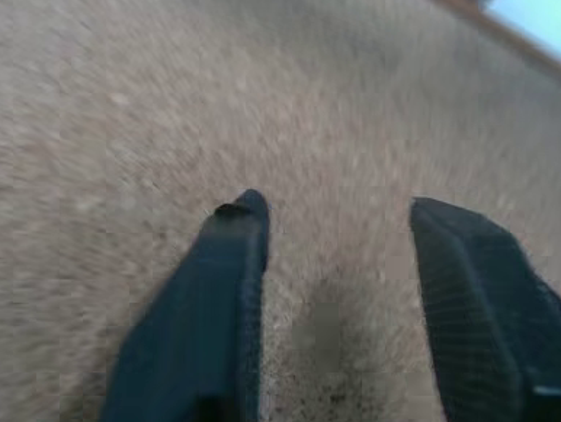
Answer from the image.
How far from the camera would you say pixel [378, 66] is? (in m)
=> Approximately 0.212 m.
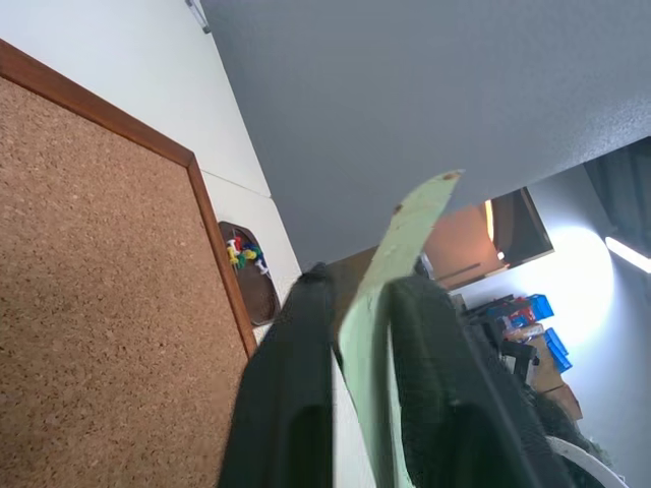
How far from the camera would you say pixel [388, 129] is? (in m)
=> Approximately 0.676 m.
